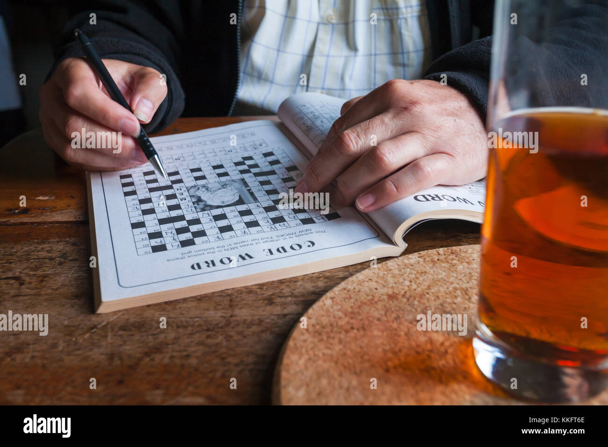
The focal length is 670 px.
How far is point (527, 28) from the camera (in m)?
0.233
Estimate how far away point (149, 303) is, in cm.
29.7
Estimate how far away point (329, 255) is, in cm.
32.0
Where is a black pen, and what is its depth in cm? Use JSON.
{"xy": [118, 98], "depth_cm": 40.7}
